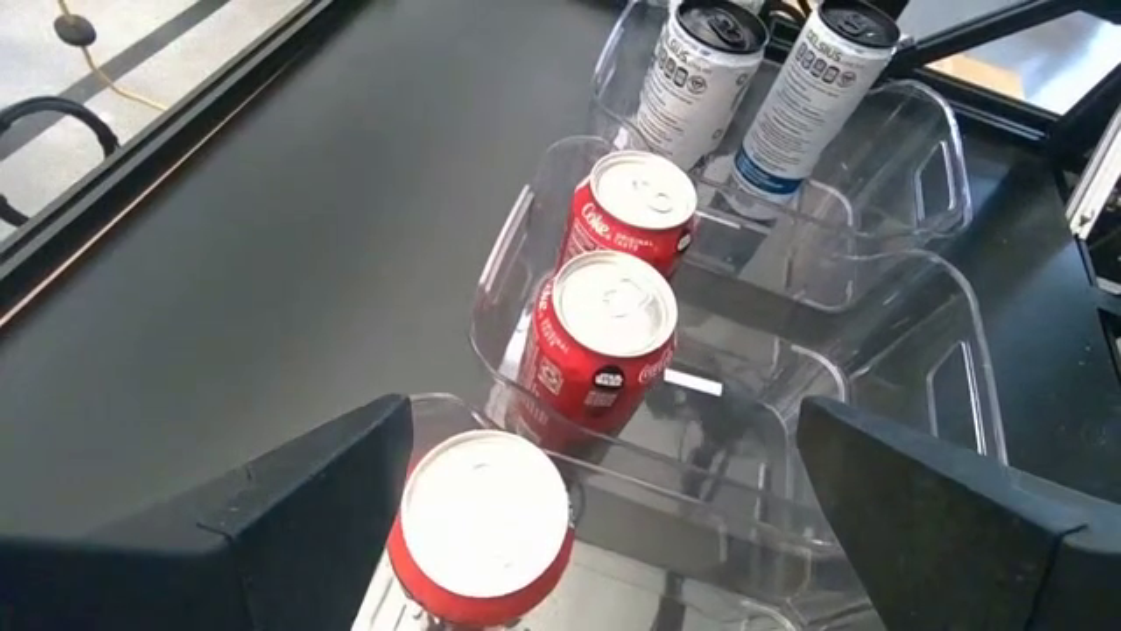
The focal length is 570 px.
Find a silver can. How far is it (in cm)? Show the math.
Location: (706, 62)
Edge pixels: (654, 58), (740, 101)
Apparent span = sqrt((740 - 654)**2 + (101 - 58)**2) = 96 px
Physical span ~ 5.7 cm
Distance = focal length * physical span / apparent span = 570 * 5.7 / 96 = 33.8 cm
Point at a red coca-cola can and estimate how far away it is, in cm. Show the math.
Location: (633, 218)
Edge pixels: (573, 204), (695, 218)
Apparent span = sqrt((695 - 573)**2 + (218 - 204)**2) = 123 px
Physical span ~ 6.0 cm
Distance = focal length * physical span / apparent span = 570 * 6.0 / 123 = 27.8 cm
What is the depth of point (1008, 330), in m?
0.46
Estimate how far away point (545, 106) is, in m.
0.51
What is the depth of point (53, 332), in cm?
32.3
